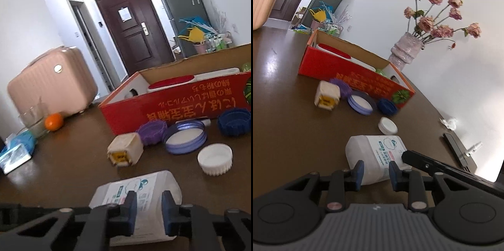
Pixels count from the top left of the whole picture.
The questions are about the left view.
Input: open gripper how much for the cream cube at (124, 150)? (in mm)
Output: 57 millimetres.
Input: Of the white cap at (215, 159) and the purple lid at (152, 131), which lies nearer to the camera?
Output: The white cap.
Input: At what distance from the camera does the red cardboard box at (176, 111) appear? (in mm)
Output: 351 millimetres.
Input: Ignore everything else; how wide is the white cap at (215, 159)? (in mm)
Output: 40 millimetres.
